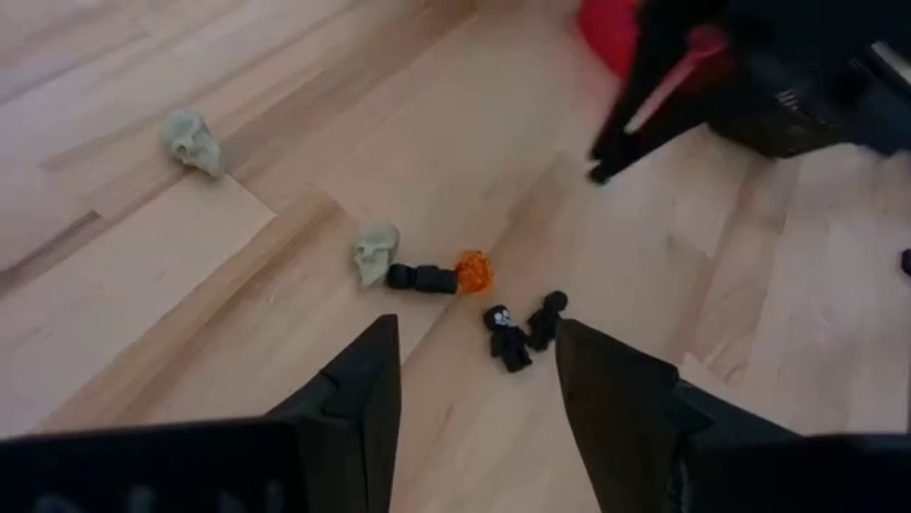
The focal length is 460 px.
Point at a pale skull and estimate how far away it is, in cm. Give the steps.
Location: (191, 144)
Edges: (172, 113), (207, 173)
Size in pixels = sqrt((207 - 172)**2 + (173 - 113)**2) = 69 px
Actual size ~ 3.0 cm
Distance = focal length * actual size / size in pixels = 460 * 3.0 / 69 = 20.0 cm
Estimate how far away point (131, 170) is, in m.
0.21
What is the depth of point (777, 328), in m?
0.33
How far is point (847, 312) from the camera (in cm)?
37.0
